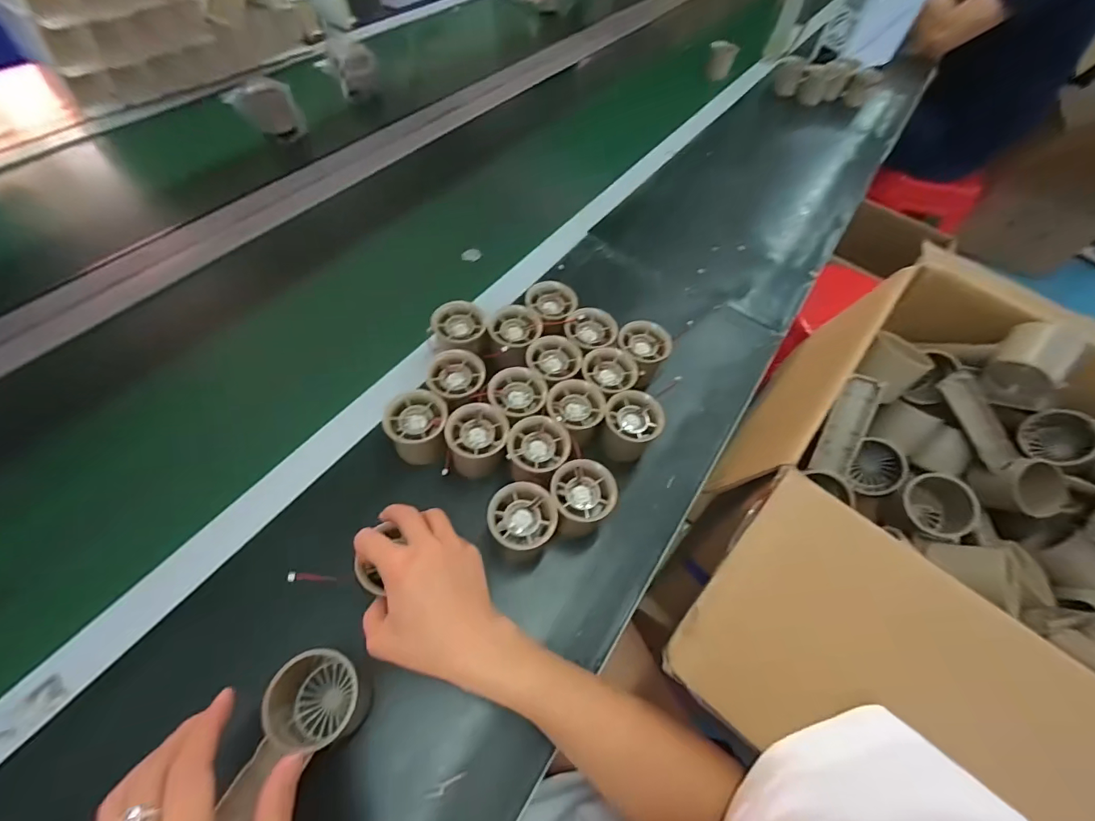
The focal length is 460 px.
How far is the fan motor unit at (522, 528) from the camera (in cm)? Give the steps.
Edges: (522, 481), (522, 565)
Actual span: about 7.5 cm
Span in the image = 565 - 481 = 84 px
Depth = focal length * actual span / span in the image = 460 * 7.5 / 84 = 41.1 cm
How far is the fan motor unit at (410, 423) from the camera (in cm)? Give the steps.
Edges: (415, 389), (415, 465)
Actual span: about 7.4 cm
Span in the image = 465 - 389 = 76 px
Depth = focal length * actual span / span in the image = 460 * 7.4 / 76 = 44.8 cm
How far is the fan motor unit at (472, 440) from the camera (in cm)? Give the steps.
Edges: (476, 402), (476, 478)
Actual span: about 7.3 cm
Span in the image = 478 - 402 = 76 px
Depth = focal length * actual span / span in the image = 460 * 7.3 / 76 = 44.2 cm
